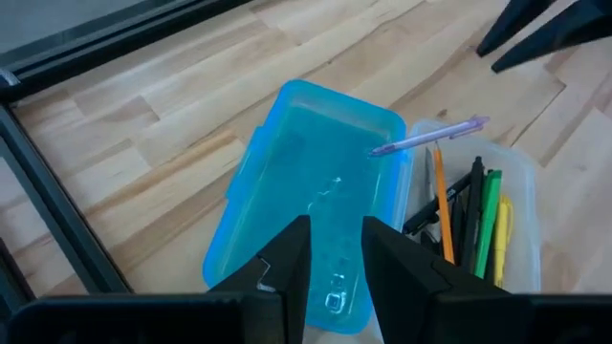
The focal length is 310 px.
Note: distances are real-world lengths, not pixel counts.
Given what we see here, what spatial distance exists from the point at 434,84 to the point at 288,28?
191mm

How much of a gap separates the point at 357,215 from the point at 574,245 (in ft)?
0.697

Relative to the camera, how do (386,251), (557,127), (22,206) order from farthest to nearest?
(557,127) → (22,206) → (386,251)

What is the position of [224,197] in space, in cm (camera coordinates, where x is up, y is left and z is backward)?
(-2.0, 8.0, -29.4)

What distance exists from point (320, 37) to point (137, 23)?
224mm

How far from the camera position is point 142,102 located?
1.069 feet

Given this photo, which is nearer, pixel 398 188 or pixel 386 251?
pixel 386 251

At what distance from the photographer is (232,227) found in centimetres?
28.6

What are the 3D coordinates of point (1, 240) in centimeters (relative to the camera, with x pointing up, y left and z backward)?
(-5.6, 26.6, -26.6)

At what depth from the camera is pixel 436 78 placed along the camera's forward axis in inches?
14.65

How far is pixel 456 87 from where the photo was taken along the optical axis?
0.367 meters

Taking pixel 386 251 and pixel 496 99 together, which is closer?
pixel 386 251

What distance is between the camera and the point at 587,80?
382 mm

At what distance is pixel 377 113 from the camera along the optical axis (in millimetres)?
340

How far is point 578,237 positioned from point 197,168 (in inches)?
14.94

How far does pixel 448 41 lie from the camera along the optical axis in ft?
1.316

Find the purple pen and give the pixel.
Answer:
(431, 137)

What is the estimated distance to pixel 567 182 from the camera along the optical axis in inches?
12.72
